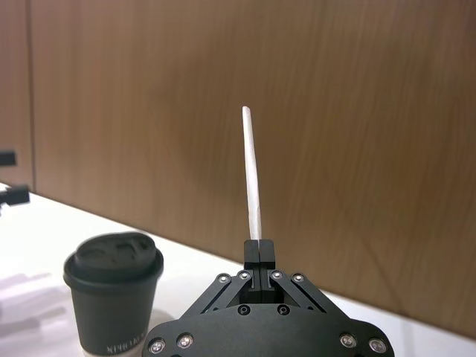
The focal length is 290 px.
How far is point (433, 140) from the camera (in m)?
0.354
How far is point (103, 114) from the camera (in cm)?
53.4
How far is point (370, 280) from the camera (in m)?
0.419
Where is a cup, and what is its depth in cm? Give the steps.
Location: (105, 306)
Opposite edges: (73, 304), (157, 282)
Apparent size = √((157 - 73)² + (304 - 282)²) = 87 px
True size ≈ 7.4 cm
Distance = focal length × true size / apparent size = 290 × 7.4 / 87 = 24.7 cm
